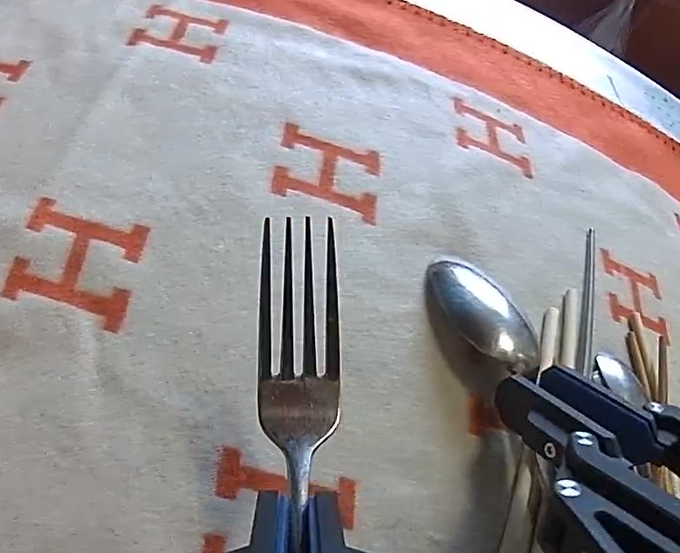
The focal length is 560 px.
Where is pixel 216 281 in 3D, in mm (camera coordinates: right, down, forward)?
(-44, 1, 195)

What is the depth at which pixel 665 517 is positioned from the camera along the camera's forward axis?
0.11 metres

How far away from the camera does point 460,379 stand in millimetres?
206

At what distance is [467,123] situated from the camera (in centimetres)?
29.3

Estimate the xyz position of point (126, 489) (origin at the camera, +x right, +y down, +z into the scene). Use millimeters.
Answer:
(-63, 62, 148)

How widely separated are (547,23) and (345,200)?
0.33 meters

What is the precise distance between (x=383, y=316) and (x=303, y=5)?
20.7 centimetres

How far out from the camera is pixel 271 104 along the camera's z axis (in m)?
0.25

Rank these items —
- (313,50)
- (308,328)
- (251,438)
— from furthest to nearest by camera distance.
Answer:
(313,50) → (251,438) → (308,328)

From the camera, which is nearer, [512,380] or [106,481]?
[106,481]

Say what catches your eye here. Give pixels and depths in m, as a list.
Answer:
- slim stainless fork [299, 401]: 0.136 m

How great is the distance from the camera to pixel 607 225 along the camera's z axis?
0.957 ft

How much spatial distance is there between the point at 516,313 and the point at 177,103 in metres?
0.17

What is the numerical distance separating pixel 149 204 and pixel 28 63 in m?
0.11

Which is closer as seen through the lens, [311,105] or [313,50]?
[311,105]

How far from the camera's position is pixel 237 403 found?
17.4 cm

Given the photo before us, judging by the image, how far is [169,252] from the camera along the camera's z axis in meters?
0.20

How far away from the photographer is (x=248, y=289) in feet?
0.65
